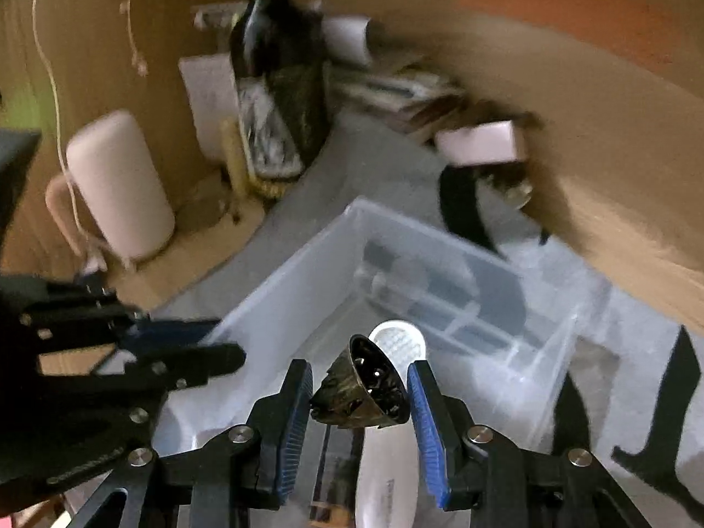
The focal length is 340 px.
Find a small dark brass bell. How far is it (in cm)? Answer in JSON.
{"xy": [366, 391], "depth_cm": 10.5}
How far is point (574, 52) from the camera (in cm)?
19.8
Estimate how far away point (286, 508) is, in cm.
16.6
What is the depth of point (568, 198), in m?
0.297
